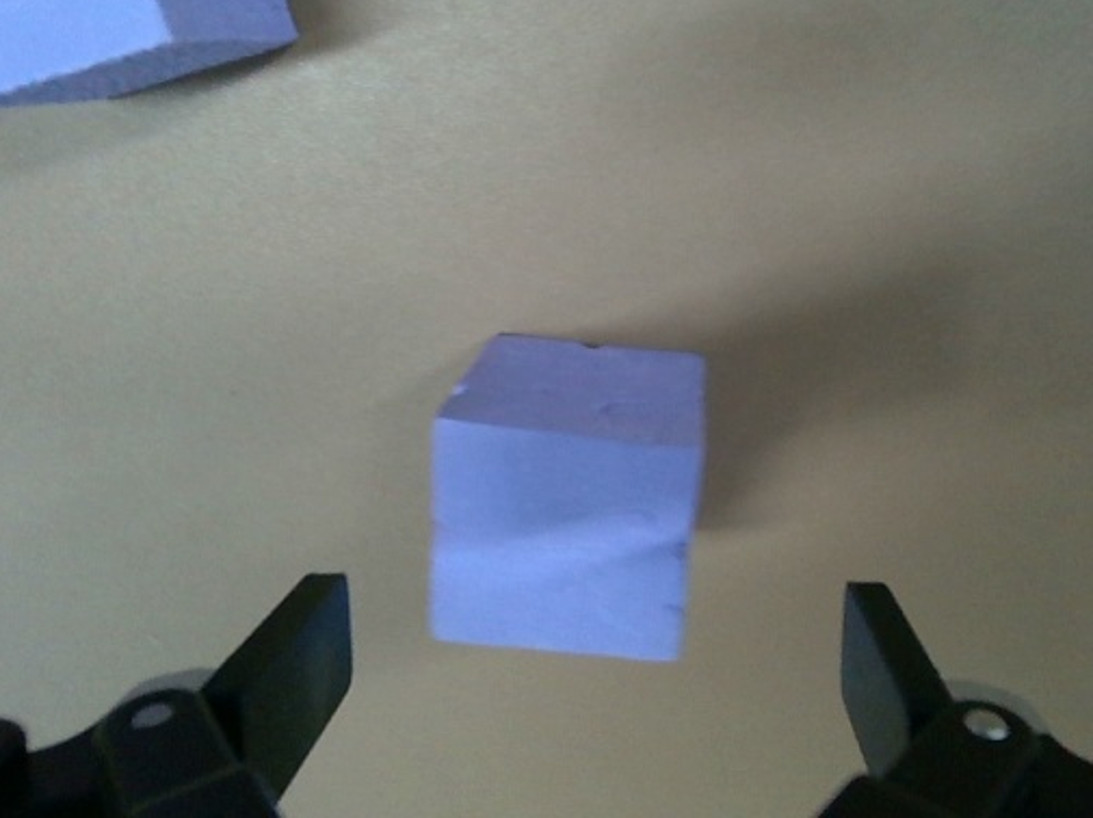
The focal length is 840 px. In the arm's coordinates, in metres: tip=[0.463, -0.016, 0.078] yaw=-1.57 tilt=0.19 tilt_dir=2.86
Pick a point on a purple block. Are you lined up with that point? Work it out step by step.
Purple block: at (568, 444)
Spot straight below the gripper: (611, 545)
Gap right in the picture ≈ -0.009 m
Gap up in the picture ≈ 0.025 m
Picture right, in the arm's axes = (cos(yaw), sin(yaw)) = (cos(-1.57), sin(-1.57)) = (0.001, -1.000)
Picture up, in the arm's axes = (-sin(yaw), cos(yaw)) = (1.000, 0.001)
Move = gap right × picture right + gap up × picture up = -0.009 × (0.001, -1.000) + 0.025 × (1.000, 0.001) = (0.025, 0.009) m
New position = tip + move = (0.463, -0.016) + (0.025, 0.009) = (0.488, -0.007) m
Distance to move = √(0.025² + 0.009²) = 0.027 m
Lined up (within 0.02 m)? 0.027 ≥ 0.02, so no
